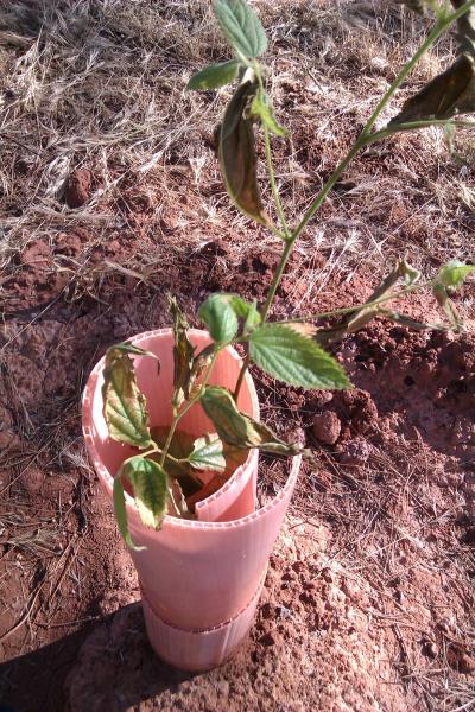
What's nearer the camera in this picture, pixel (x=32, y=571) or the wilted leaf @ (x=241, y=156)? the wilted leaf @ (x=241, y=156)
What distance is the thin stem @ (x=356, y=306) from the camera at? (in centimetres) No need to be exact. approximately 62cm
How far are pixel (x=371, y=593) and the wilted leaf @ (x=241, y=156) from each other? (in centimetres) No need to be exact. approximately 47cm
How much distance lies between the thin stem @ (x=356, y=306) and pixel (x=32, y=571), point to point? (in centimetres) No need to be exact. approximately 45cm
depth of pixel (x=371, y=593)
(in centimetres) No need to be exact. approximately 90cm
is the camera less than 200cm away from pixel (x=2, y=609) yes
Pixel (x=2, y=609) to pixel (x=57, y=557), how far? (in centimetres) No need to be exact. approximately 7cm
